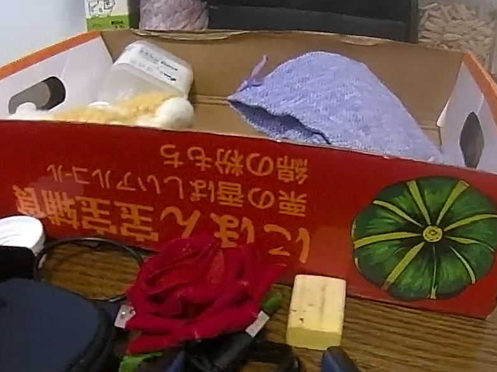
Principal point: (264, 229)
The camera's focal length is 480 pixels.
so where's the red rose relative to the camera? x, y, z please, in millimetres, axes x right, y down, z forward.
=> (-18, 13, 174)
